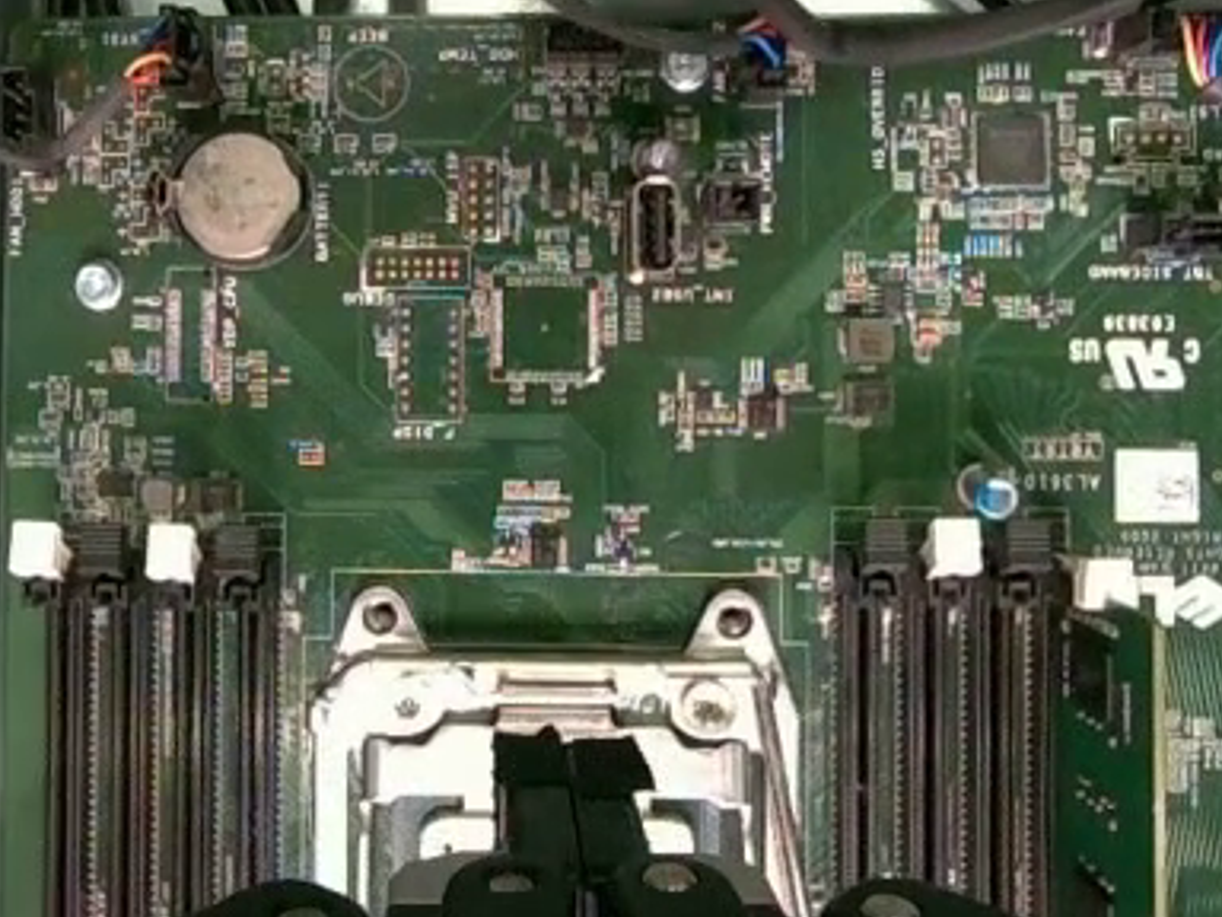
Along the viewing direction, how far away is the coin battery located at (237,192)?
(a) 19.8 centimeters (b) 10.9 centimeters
(a) 19.8 centimeters

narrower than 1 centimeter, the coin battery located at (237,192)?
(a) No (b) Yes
(a) No

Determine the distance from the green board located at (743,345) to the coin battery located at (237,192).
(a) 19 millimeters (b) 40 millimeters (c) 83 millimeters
(c) 83 millimeters

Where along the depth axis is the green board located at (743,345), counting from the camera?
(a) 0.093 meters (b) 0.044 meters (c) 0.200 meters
(c) 0.200 meters

